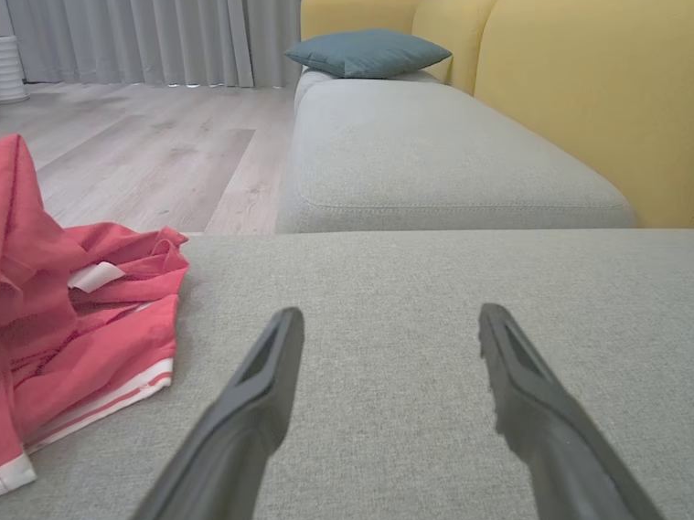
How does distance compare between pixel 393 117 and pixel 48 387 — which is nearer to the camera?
pixel 48 387

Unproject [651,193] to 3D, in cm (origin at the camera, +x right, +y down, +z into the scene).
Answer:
(49.7, -11.1, 68.6)

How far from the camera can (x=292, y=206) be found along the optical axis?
677 millimetres

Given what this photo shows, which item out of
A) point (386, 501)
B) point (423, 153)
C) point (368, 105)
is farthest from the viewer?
point (368, 105)

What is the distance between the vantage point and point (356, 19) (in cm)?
262.4

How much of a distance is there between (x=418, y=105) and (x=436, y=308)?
0.92 metres

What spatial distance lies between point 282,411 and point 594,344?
270 mm

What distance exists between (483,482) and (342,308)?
159 mm

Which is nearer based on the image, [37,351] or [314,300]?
[37,351]

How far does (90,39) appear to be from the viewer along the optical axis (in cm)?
345.7

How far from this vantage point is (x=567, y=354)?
0.28m

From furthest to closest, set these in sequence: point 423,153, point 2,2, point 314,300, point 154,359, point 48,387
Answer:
point 2,2, point 423,153, point 314,300, point 154,359, point 48,387

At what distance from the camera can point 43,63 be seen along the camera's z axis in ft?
11.54

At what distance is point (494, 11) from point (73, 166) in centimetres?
164.1

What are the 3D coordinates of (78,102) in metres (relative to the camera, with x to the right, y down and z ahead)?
(-1.664, -0.976, 2.929)

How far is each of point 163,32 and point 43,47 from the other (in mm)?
896

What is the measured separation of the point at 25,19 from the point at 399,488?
14.258 ft

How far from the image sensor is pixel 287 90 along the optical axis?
3.55 meters

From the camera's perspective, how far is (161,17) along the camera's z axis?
338.9 centimetres

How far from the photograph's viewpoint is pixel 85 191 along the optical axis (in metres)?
1.59

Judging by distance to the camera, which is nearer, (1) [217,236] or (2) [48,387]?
(2) [48,387]

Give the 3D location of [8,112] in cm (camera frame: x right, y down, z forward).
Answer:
(-189.9, -82.8, 265.6)

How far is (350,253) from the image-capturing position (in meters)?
0.42
